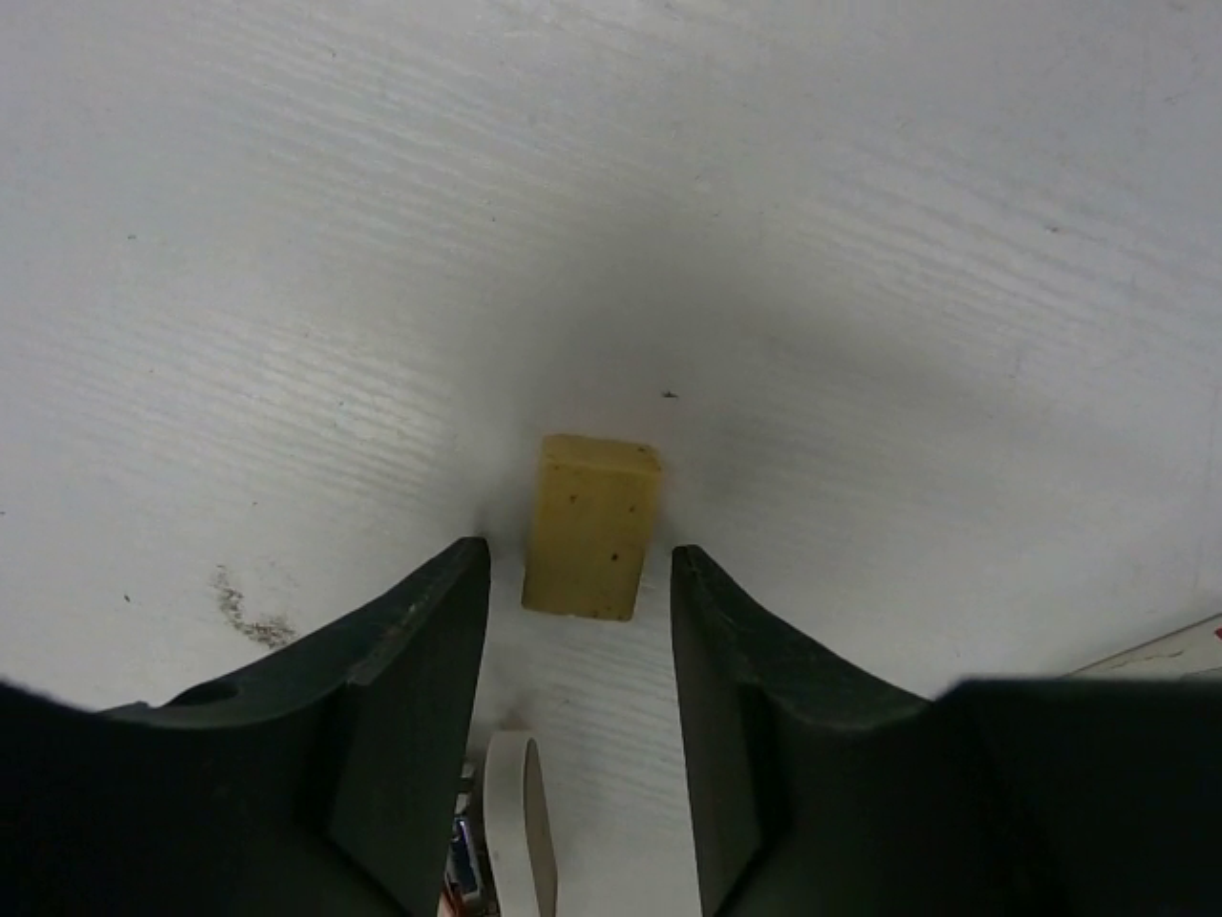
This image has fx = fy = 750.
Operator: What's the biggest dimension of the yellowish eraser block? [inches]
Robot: 1.4
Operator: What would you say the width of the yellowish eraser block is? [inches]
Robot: 0.8
